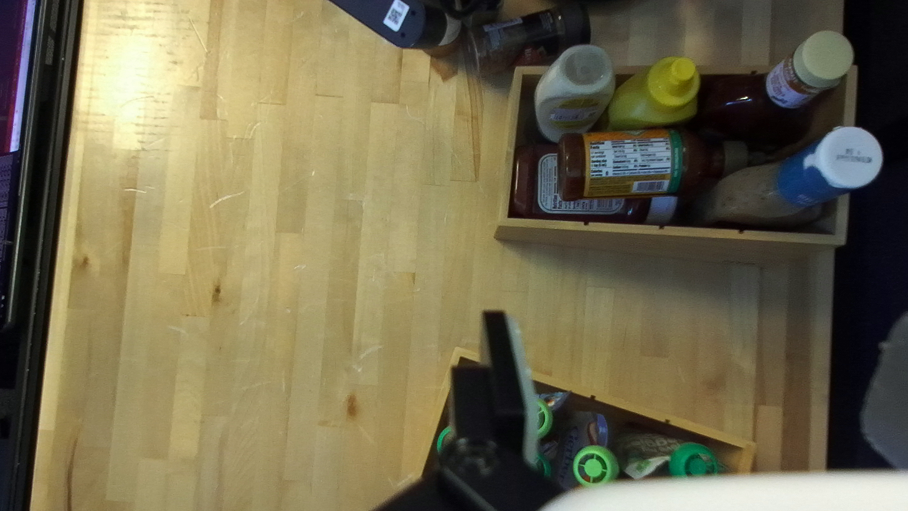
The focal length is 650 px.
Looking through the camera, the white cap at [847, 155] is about 428 mm away.
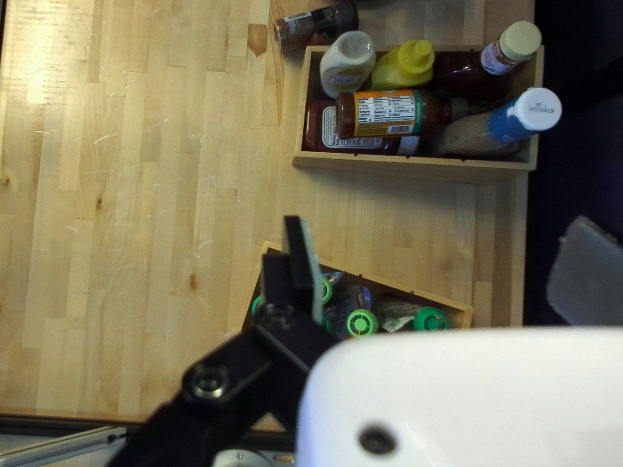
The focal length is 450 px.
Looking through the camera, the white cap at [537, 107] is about 427 mm away.
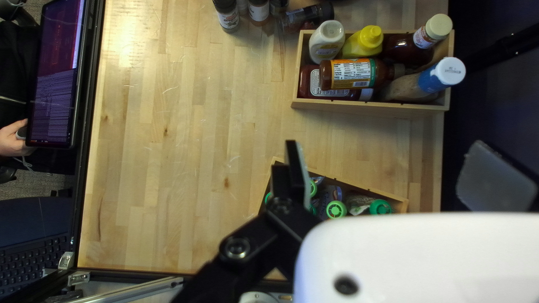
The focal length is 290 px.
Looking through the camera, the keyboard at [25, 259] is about 801 mm away.
